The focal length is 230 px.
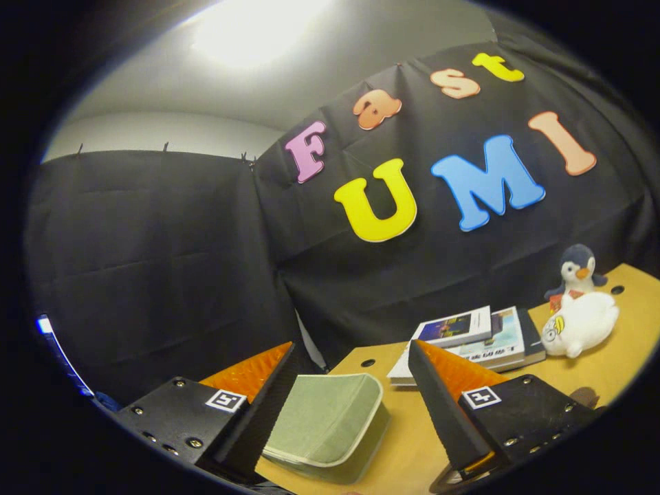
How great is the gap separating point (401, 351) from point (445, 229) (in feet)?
1.685

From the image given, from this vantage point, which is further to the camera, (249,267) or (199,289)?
(249,267)

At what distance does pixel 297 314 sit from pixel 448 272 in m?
0.824

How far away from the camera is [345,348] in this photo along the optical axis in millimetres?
1030

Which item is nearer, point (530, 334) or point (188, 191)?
point (530, 334)

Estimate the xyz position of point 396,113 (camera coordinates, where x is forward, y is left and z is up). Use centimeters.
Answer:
(77.2, -26.2, 66.6)

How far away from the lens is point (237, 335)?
0.849 m

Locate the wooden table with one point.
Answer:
(636,344)

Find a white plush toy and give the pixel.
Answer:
(581, 323)

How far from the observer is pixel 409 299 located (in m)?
0.819

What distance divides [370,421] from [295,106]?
288.2 centimetres

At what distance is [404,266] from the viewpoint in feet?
2.709

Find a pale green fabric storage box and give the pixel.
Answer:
(327, 423)

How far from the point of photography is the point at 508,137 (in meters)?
0.518

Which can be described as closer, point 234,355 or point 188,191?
point 234,355

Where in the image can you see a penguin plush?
(578, 271)

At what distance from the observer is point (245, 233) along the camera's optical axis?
1108 millimetres

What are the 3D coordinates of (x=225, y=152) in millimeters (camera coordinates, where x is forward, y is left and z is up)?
(1737, 972, 988)

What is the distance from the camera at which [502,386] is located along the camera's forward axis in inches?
2.16

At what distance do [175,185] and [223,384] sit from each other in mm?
1163

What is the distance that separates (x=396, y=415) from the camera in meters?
0.340
